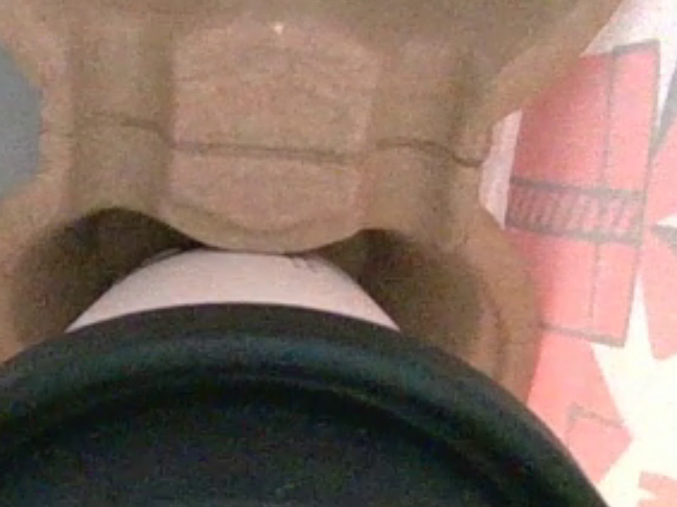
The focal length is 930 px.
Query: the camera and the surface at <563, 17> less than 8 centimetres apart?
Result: no
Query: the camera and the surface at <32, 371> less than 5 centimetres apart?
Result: no
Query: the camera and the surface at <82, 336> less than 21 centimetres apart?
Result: yes
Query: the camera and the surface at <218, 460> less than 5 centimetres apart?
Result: no
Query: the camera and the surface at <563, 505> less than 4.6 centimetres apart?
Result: no
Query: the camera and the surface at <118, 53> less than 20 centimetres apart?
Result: yes
